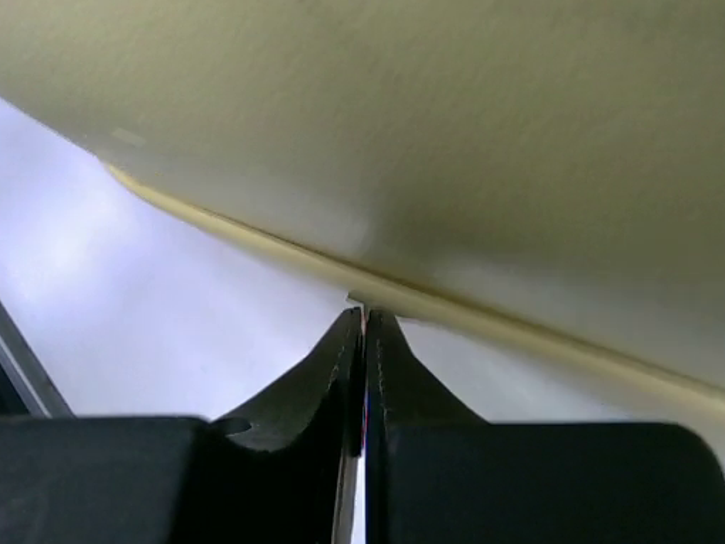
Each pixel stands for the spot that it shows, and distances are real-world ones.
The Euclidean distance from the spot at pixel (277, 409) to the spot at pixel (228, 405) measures 22 cm.
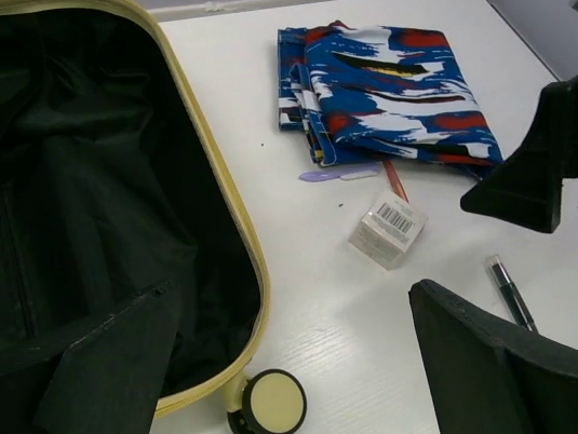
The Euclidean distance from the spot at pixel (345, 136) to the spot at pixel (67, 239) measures 30 cm.
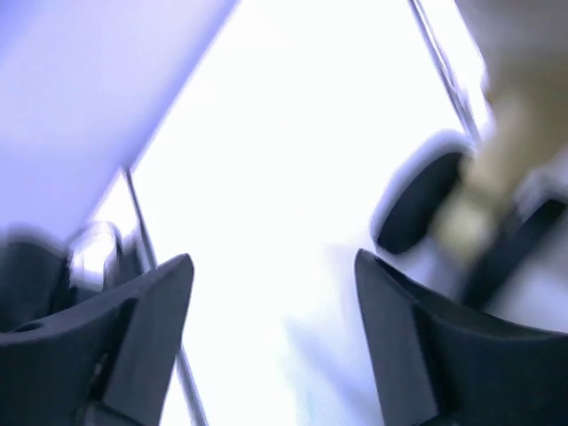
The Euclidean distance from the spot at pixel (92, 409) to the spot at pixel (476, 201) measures 16 cm.
